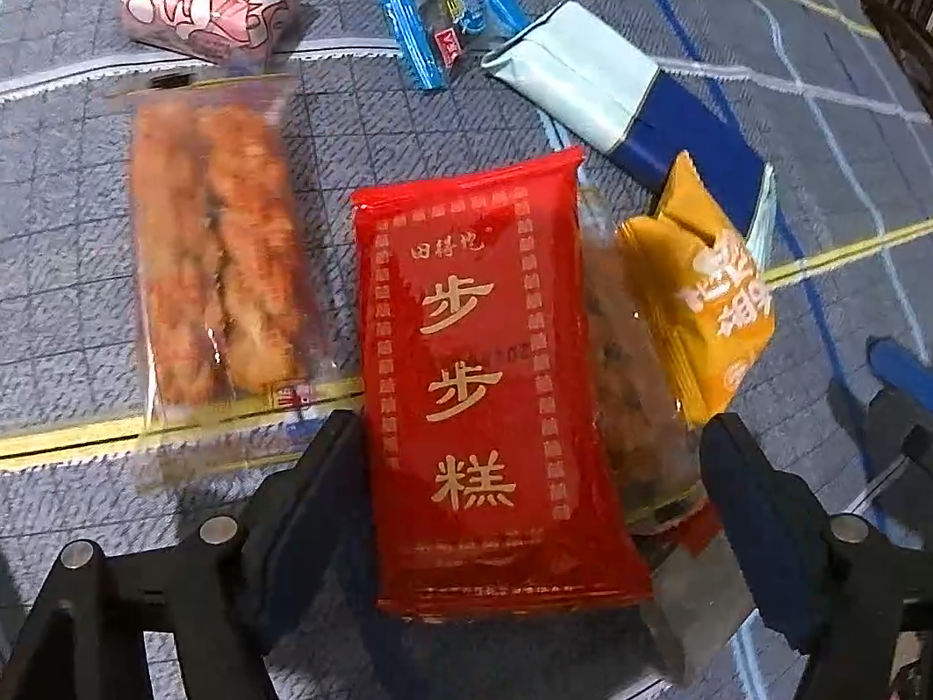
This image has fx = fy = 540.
If a person has spotted the red snack packet at (495, 503), is looking rightward in the picture the right advice for finding the yellow wrapper at (705, 297)?
=> yes
Someone ordered these by distance from the lens, farthest first: the yellow wrapper at (705, 297), then the red snack packet at (495, 503). Is that correct or wrong?
=> correct
Under the rule 'ignore the yellow wrapper at (705, 297) unless it is the farther of it and the red snack packet at (495, 503) from the lens', is the yellow wrapper at (705, 297) ignored?
=> no
In a horizontally flipped copy of this photo, which side would the yellow wrapper at (705, 297) be on compared with the red snack packet at (495, 503), left or right?
=> left
